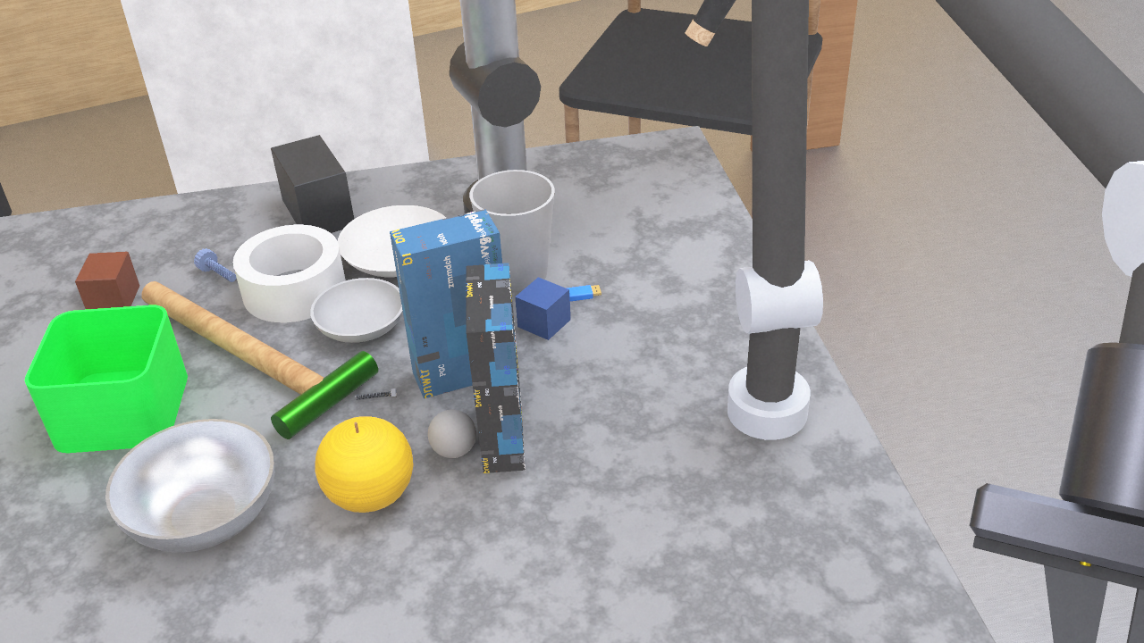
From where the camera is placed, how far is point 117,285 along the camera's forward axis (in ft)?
3.882

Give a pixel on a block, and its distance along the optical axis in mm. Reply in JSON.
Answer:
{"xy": [107, 280], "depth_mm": 1179}

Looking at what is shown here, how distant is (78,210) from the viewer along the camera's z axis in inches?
53.94

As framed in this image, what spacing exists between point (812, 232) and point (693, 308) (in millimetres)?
1497

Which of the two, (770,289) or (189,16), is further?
(189,16)

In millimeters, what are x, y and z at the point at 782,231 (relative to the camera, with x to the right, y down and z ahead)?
(168, -72, 923)

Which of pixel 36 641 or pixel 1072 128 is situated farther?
pixel 36 641

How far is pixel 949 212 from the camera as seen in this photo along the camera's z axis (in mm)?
2647

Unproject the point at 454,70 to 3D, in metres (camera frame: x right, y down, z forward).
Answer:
(-0.124, -0.265, 1.215)

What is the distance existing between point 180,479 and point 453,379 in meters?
0.257

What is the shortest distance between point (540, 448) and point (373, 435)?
0.160 meters

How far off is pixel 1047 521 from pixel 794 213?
0.432m

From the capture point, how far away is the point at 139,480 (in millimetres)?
985

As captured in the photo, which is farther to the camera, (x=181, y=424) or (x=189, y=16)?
(x=189, y=16)

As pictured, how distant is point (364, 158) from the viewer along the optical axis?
261.9 cm

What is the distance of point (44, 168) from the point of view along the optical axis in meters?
2.955

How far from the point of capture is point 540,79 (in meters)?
3.239

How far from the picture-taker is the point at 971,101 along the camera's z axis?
10.003ft
